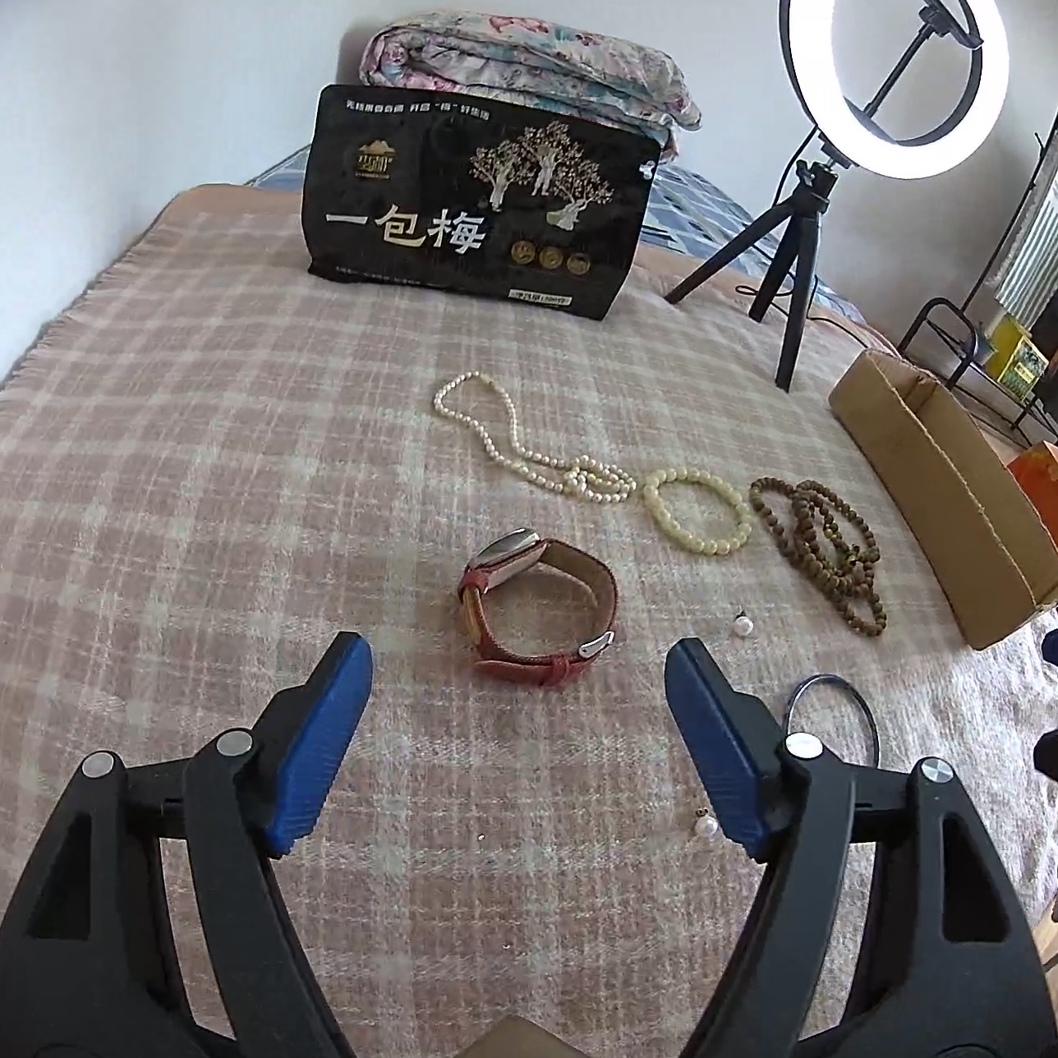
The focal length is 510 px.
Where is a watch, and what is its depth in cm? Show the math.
Position in the image: (522, 547)
Endpoints: (532, 684), (540, 537)
Span in the image = sqrt((540 - 532)**2 + (684 - 537)**2) = 147 px
Physical span ~ 5.6 cm
Distance = focal length * physical span / span in the image = 510 * 5.6 / 147 = 19.4 cm
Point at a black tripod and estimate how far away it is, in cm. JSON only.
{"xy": [810, 199], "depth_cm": 30.6}
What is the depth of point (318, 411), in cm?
23.8
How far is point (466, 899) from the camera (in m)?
0.126
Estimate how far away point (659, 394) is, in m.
0.313
